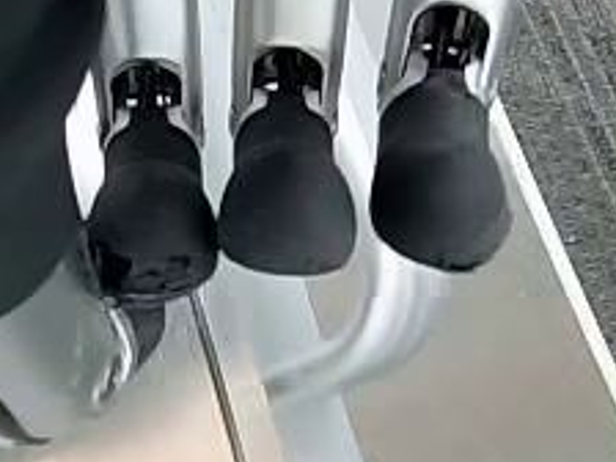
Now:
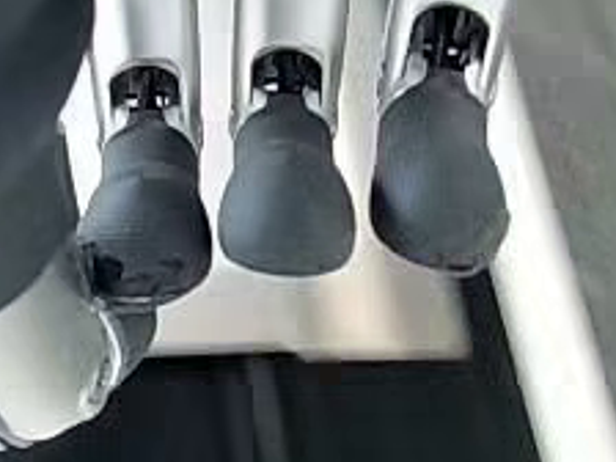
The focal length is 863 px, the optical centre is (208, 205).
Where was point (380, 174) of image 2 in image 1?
on the gripper
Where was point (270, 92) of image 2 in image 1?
moved
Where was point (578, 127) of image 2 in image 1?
[607, 194]
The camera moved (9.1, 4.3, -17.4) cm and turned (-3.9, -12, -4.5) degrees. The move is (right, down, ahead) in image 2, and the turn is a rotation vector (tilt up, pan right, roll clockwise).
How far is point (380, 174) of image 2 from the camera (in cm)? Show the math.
Same point in image 1: it moves with the camera, so can't triangulate
Estimated depth ~ 11.9 cm
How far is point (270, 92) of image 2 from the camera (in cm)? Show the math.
Same point in image 1: it moved, so can't triangulate
Estimated depth ~ 13.7 cm
